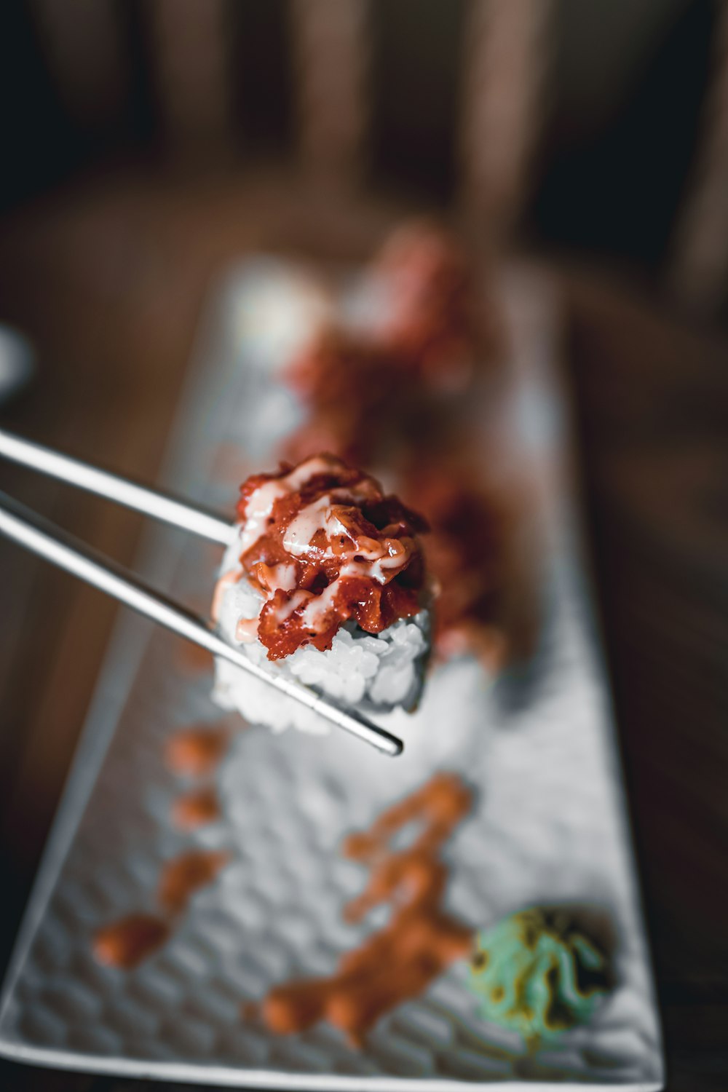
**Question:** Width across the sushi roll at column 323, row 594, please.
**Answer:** The real width of the sushi roll at column 323, row 594 is roughly 4.0 cm.

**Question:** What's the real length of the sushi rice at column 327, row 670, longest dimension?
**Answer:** The longest measurement of the sushi rice at column 327, row 670 is around 4.0 cm.

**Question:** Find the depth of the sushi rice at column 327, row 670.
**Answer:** The sushi rice at column 327, row 670 appears at a camera distance of 17.9 cm.

